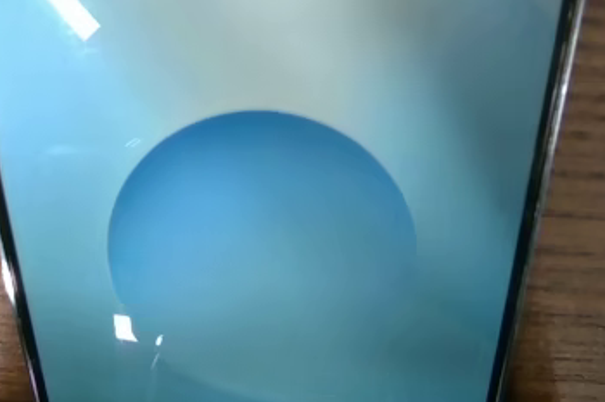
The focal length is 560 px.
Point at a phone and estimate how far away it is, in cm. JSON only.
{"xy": [265, 97], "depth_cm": 7.0}
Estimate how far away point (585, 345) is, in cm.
9.0
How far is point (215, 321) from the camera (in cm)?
8.3
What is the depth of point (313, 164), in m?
0.07
